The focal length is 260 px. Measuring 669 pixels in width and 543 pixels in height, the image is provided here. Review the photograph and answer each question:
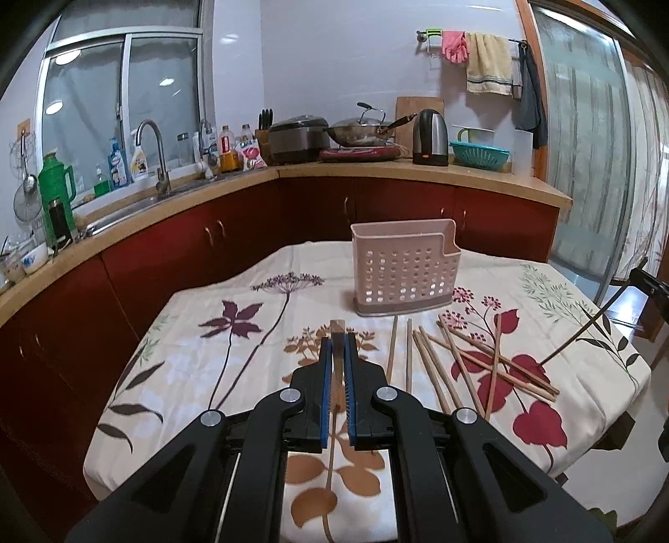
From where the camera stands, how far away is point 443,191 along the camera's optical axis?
0.740 metres

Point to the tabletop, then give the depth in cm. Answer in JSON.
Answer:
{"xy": [200, 301], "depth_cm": 50.1}

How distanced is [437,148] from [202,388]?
1.006 m

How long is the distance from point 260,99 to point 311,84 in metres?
0.405

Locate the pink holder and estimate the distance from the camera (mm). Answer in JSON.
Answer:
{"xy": [403, 267], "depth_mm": 388}

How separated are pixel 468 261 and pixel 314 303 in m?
0.416

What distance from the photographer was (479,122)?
95.2 cm

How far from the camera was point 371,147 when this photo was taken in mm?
960

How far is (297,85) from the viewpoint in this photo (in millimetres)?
1287

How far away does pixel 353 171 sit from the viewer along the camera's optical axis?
85.7 centimetres

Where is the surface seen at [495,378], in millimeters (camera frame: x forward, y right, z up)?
(287, 221, -136)

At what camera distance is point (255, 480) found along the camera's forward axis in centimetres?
4.5

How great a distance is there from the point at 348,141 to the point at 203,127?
0.789 m

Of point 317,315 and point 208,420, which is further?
point 317,315

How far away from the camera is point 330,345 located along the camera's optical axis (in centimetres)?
12.0

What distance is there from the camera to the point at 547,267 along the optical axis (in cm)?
53.8

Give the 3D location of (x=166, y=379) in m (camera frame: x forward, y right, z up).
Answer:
(0.318, -0.269, -0.155)

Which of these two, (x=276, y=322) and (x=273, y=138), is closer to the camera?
(x=276, y=322)

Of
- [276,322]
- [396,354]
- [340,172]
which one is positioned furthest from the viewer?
[340,172]
